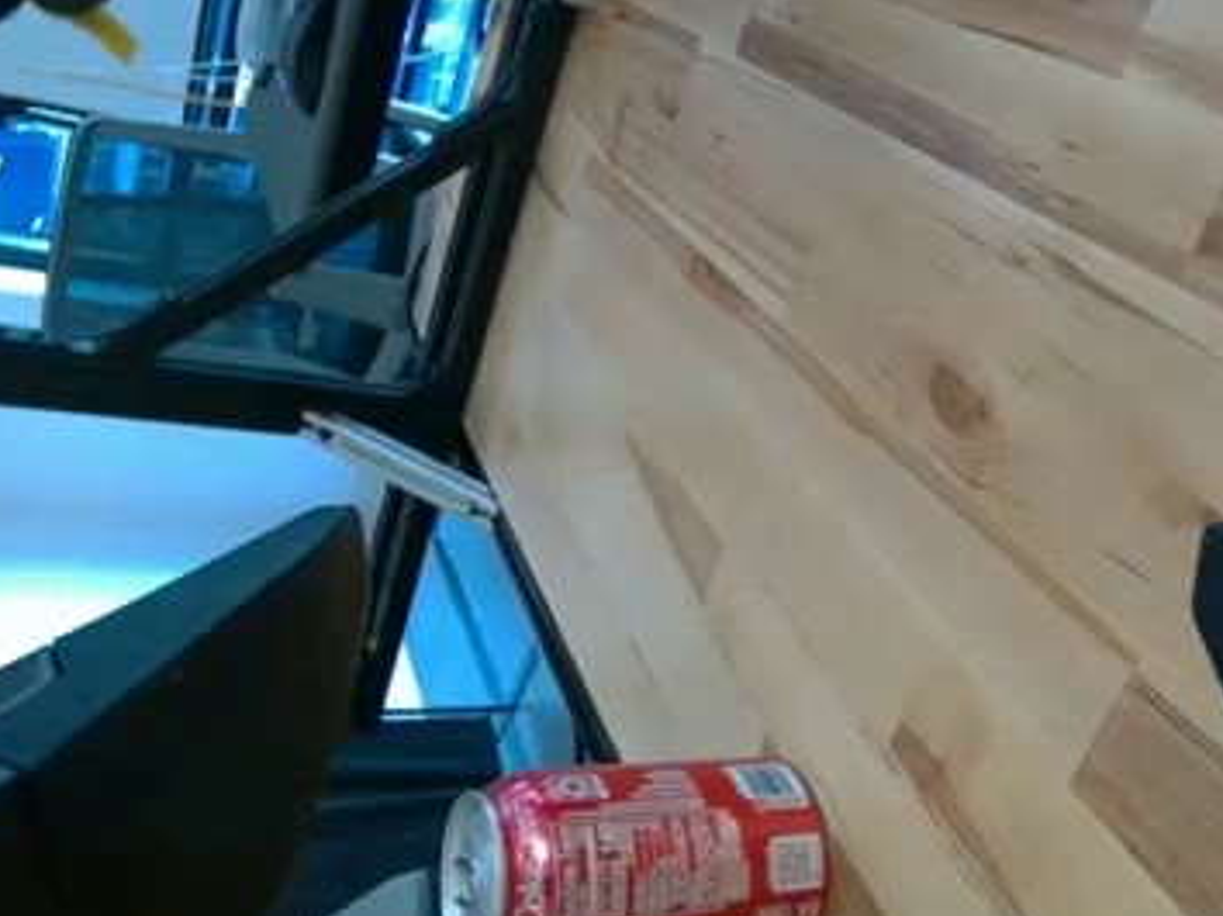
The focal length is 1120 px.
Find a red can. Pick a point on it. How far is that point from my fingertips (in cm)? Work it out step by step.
Where the fingertips would meet: pixel (805, 563), depth ≈ 10.9 cm
Red can: pixel (630, 872), depth ≈ 34.7 cm
Forward = object depth - fingertip depth = 34.7 - 10.9 = 23.8 cm
Right of the fingertips ≈ -3.1 cm
Down from the fingertips ≈ 13.7 cm
Distance = √(forward² + right² + down²) = √(23.8² + (-3.1)² + 13.7²) = 27.6 cm
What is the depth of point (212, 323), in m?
0.744
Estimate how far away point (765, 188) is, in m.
0.486
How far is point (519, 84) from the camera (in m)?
0.732
